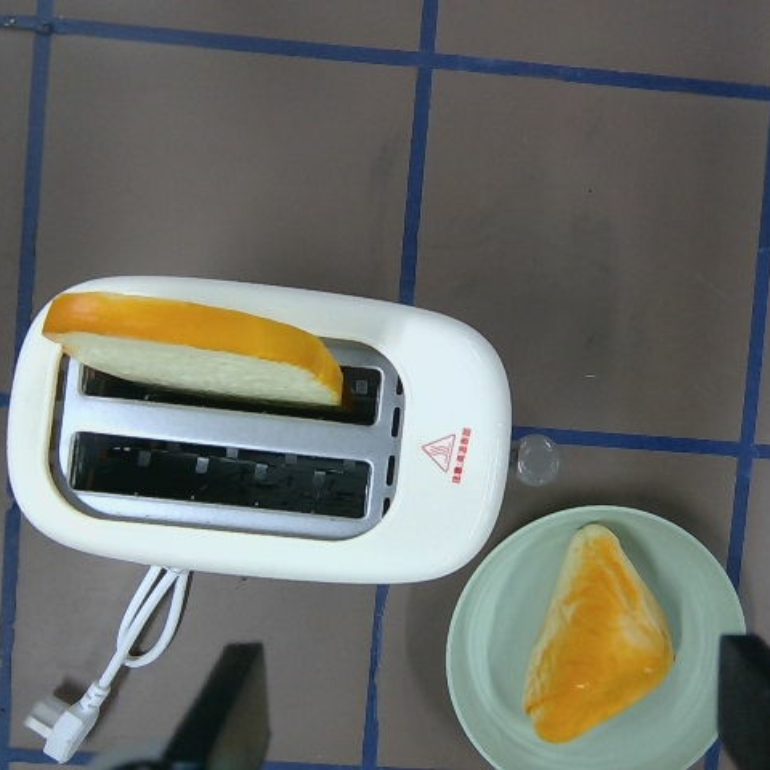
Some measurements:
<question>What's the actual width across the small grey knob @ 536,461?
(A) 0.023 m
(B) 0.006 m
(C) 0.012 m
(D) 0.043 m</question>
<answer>A</answer>
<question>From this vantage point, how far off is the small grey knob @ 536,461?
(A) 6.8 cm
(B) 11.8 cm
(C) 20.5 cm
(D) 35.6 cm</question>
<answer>D</answer>
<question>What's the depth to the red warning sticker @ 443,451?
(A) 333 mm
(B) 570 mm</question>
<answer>A</answer>
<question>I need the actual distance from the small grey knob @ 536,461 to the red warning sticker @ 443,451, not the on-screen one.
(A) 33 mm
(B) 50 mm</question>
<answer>B</answer>
